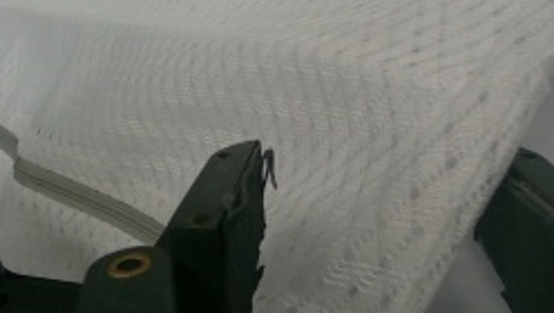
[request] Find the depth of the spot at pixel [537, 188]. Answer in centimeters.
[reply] 7.6 centimeters
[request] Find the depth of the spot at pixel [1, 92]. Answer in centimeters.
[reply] 27.2 centimeters
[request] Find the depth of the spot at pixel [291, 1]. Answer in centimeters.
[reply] 17.9 centimeters
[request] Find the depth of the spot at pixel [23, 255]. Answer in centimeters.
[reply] 21.9 centimeters
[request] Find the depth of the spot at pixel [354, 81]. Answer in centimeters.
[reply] 13.7 centimeters
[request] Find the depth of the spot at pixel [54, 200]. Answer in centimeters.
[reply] 21.3 centimeters
